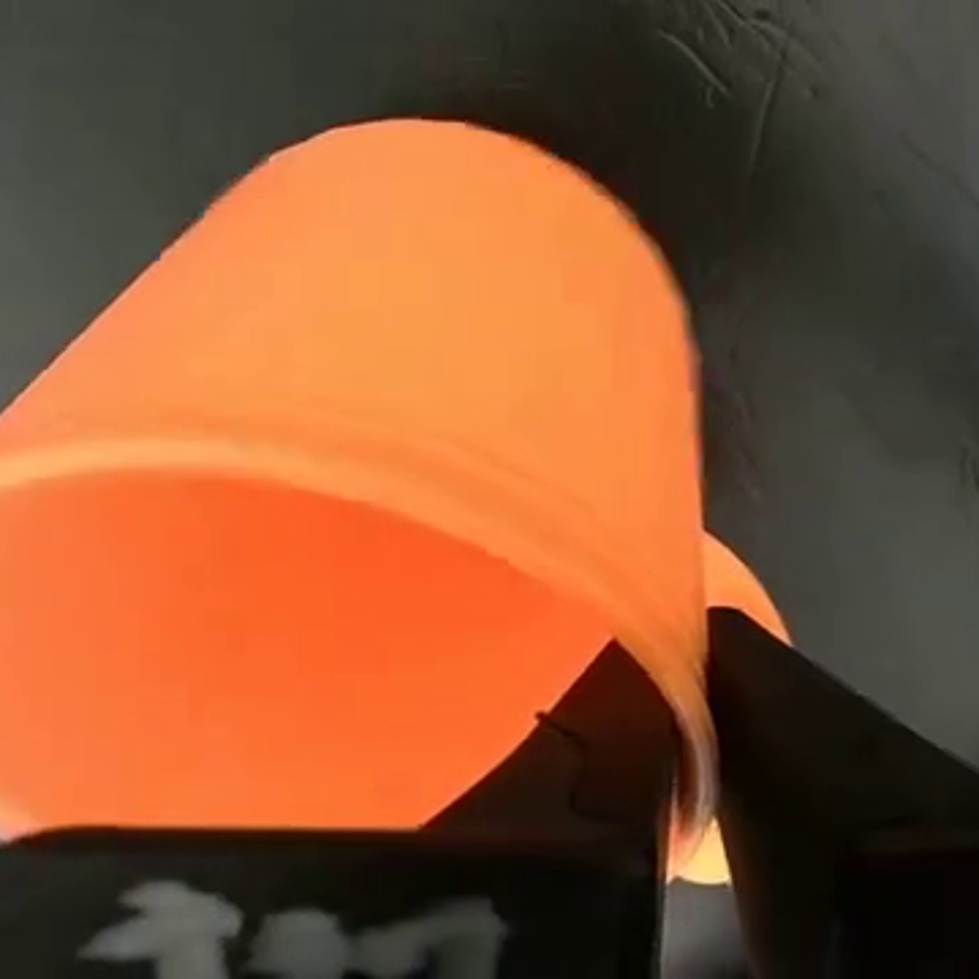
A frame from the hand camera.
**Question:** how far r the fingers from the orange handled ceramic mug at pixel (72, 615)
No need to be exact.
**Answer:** Approx. 3 in.

